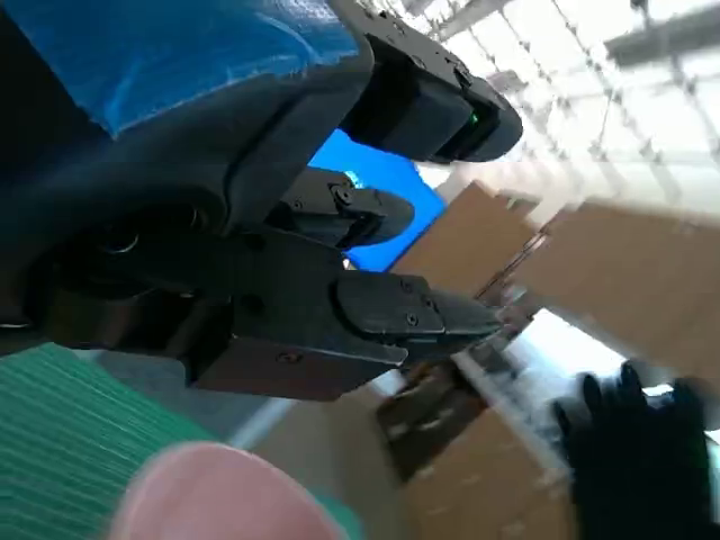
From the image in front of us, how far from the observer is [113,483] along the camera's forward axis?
316 millimetres

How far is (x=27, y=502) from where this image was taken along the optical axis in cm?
25.9

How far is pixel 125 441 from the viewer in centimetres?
35.7
